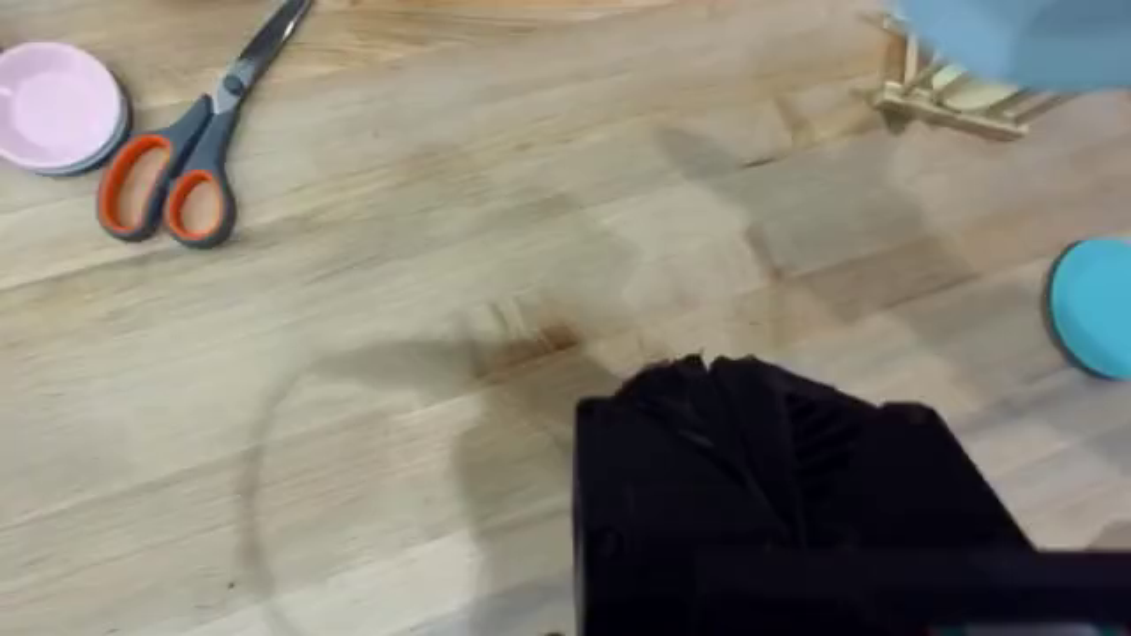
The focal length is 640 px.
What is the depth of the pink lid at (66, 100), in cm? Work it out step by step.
Real size ≈ 8.2 cm
Edge pixels: (66, 43), (66, 175)
Apparent size = 175 - 43 = 132 px
Distance = focal length * real size / apparent size = 640 * 8.2 / 132 = 39.8 cm
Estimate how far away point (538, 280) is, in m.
0.45
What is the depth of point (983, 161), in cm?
51.9
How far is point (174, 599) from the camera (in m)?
0.38
